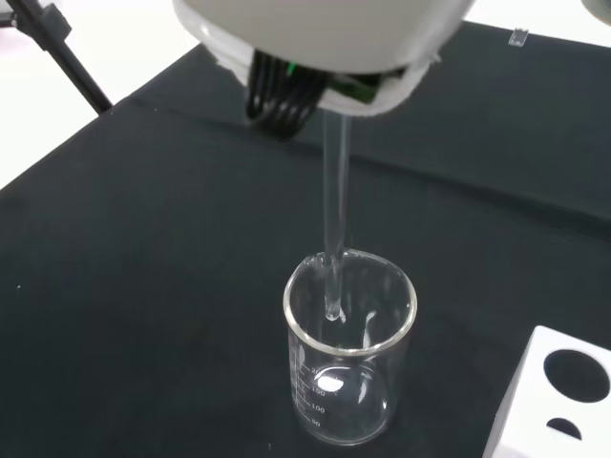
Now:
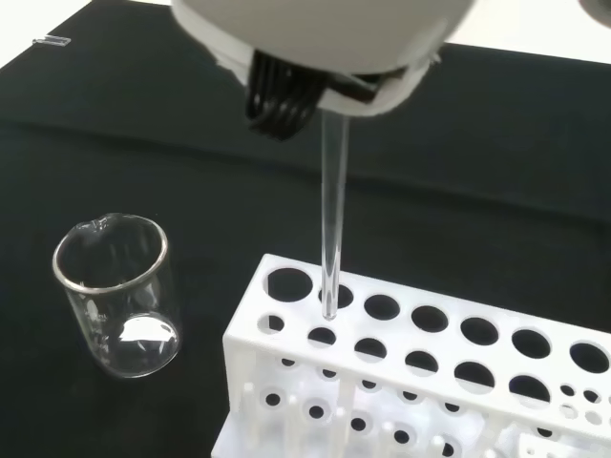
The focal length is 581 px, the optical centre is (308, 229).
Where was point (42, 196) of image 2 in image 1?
[230, 204]
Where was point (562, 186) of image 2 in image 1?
out of view
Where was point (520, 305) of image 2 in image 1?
out of view
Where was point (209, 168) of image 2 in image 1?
[410, 190]
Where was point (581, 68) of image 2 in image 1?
out of view
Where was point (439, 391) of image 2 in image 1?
out of view
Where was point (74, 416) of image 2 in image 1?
out of view
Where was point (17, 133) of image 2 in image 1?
[202, 131]
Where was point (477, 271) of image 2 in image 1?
out of view
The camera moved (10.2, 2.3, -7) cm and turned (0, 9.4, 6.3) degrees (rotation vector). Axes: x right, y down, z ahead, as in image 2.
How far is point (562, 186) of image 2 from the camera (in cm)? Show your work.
Match in image 1: out of view, so can't triangulate
Estimated depth ≈ 58.5 cm
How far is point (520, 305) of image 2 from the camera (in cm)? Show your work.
Match in image 1: out of view, so can't triangulate
Estimated depth ≈ 47.2 cm
